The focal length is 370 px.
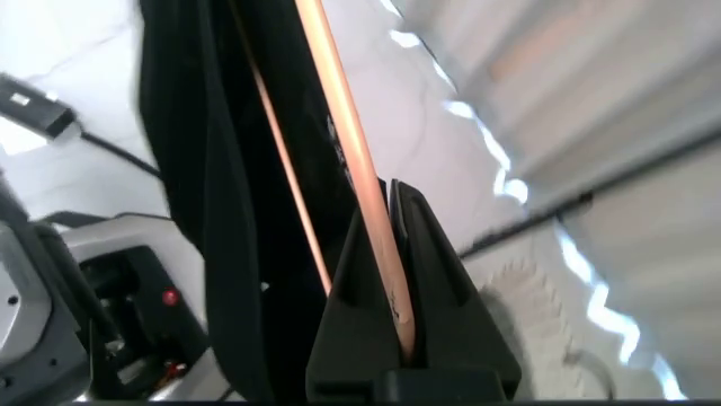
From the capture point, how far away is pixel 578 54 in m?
1.164

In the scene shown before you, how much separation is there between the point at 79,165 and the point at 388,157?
3.214ft

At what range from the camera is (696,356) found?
1242 millimetres

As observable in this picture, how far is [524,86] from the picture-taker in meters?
1.364

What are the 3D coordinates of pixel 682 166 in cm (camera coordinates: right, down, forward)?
(94.4, -10.8, 104.2)

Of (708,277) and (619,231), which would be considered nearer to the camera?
(708,277)

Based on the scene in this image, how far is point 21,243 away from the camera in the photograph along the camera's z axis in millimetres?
340

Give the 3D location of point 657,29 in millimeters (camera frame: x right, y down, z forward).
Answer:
(792, -458, 947)

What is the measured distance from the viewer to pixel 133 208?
1042 mm

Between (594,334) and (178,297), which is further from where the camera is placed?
(594,334)

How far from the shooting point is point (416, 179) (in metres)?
1.378

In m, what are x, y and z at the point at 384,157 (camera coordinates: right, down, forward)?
(0.103, -0.173, 1.375)

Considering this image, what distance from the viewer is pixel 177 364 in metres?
0.764

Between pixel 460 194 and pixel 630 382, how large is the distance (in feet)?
3.085

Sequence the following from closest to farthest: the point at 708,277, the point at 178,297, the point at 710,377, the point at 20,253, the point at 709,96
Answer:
the point at 20,253 → the point at 178,297 → the point at 709,96 → the point at 708,277 → the point at 710,377

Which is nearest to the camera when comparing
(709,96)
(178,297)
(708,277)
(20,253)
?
(20,253)

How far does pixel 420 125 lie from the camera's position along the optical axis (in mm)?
1485

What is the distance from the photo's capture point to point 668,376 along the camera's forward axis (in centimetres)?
137.7

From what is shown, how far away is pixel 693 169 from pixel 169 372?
1.448m

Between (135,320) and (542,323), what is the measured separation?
3.027 feet

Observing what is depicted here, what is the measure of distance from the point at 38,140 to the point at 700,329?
2.135 m

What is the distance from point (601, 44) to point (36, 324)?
1.398m

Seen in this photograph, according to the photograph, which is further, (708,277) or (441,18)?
(441,18)
